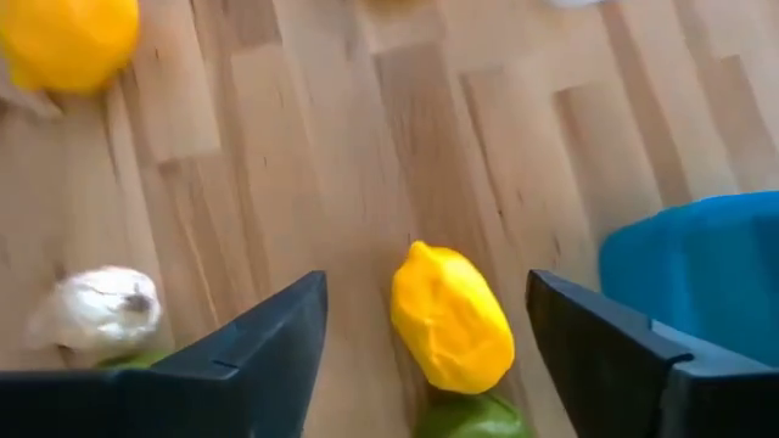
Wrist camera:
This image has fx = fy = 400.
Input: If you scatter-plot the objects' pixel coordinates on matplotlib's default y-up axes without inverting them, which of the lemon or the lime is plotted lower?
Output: The lemon.
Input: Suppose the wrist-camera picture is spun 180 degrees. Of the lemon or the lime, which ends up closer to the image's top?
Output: The lime.
